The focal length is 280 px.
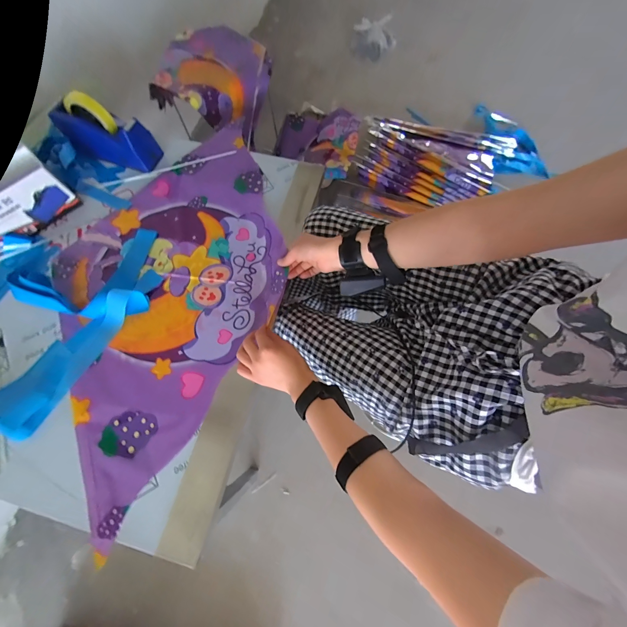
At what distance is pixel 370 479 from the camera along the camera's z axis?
1.031 ft

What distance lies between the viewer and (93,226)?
629 millimetres

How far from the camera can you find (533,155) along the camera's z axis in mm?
1283

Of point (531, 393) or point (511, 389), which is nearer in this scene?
point (531, 393)

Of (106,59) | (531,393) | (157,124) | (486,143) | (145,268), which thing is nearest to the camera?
(531,393)

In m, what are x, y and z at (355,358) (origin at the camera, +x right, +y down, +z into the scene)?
(0.069, 0.074, 0.467)

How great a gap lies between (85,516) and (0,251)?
0.57 m

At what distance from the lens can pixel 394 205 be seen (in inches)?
43.31

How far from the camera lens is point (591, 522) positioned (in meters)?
0.14

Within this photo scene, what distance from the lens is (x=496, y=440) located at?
1.095 feet

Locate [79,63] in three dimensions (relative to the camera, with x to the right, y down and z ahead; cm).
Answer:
(-74.7, -79.7, 90.9)

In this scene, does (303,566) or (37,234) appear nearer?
(37,234)

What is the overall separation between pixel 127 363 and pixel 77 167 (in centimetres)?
53.9

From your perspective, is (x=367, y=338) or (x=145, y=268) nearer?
(x=367, y=338)

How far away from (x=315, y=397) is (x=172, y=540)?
0.991ft

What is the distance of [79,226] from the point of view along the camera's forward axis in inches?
24.96

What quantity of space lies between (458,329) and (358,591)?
853 millimetres

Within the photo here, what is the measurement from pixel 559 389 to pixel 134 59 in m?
1.40

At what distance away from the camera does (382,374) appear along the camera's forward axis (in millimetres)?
439

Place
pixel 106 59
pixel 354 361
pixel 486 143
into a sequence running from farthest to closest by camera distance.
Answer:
pixel 486 143 > pixel 106 59 > pixel 354 361

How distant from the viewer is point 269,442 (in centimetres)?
93.5

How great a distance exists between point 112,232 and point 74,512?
52.1 centimetres

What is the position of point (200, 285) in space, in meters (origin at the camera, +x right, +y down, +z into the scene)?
(-0.228, -0.057, 0.574)
